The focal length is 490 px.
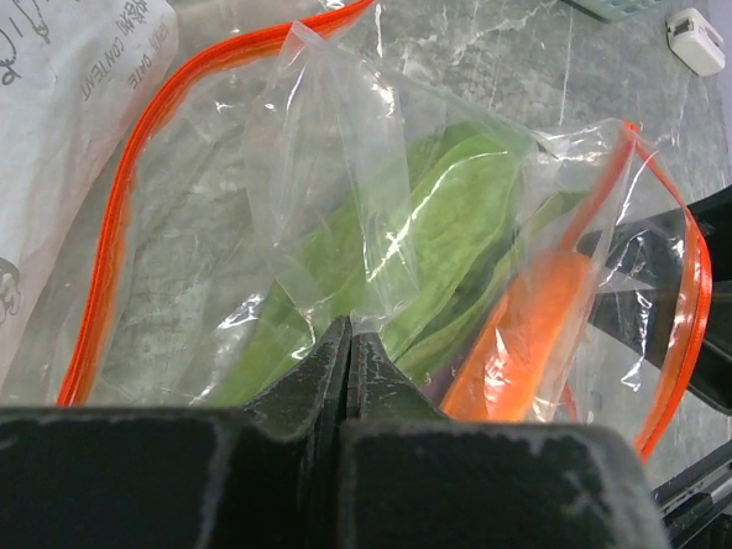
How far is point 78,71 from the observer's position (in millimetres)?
132

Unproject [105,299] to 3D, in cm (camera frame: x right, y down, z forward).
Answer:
(-8.5, 0.8, 15.9)

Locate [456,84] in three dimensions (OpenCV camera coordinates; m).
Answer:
(0.055, -0.114, 0.287)

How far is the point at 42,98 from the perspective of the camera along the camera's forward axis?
0.396 ft

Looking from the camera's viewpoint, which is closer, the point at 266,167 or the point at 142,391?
the point at 142,391

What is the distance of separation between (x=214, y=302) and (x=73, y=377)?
0.052 metres

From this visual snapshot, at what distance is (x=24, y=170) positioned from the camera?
0.386ft

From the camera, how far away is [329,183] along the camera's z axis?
0.666 feet

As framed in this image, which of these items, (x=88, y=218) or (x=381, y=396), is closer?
(x=381, y=396)

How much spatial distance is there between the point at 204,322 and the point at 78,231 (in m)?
0.051

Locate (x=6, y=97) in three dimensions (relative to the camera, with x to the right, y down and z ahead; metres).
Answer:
(-0.083, -0.041, 0.113)

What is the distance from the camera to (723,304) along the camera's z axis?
0.212m

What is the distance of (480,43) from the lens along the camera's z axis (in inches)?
12.09

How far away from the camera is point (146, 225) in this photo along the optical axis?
6.74 inches

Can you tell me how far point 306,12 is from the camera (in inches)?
8.85

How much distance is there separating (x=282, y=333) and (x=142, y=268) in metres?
0.056

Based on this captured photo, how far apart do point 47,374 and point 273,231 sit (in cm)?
9.2

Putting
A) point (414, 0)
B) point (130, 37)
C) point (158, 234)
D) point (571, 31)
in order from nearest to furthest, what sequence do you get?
point (130, 37) < point (158, 234) < point (414, 0) < point (571, 31)

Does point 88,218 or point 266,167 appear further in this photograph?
point 266,167

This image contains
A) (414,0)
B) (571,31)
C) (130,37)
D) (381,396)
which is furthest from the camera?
(571,31)

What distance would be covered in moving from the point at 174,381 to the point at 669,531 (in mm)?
423

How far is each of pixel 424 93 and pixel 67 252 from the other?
191 mm

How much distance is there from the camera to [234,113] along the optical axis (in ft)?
0.645
